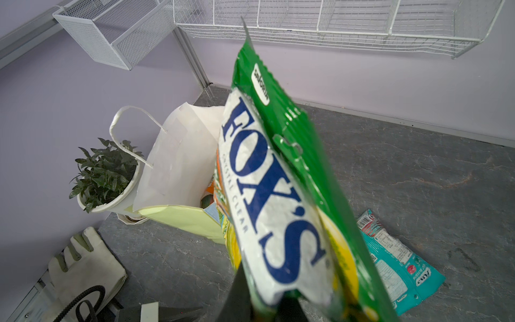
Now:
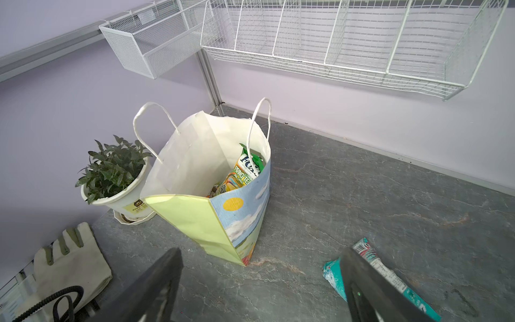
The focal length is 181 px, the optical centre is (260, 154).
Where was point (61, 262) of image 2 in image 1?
[75, 268]
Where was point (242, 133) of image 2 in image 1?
hidden
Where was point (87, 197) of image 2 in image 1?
[85, 206]
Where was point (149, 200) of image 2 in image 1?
[143, 212]
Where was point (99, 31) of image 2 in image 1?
[55, 21]
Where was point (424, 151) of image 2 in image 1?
[427, 112]
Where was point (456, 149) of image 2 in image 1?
[461, 107]
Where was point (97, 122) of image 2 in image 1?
[78, 125]
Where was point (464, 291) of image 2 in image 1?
[467, 249]
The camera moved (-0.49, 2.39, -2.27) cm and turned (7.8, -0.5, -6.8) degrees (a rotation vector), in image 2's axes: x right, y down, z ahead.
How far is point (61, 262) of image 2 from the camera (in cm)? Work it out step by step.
Same point in image 1: (75, 268)
Lens distortion: small, but non-square pixels can throw off triangulation
Estimated depth: about 48.5 cm
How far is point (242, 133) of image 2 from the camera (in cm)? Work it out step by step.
Same point in image 1: hidden, so can't triangulate
Estimated depth: about 38.0 cm
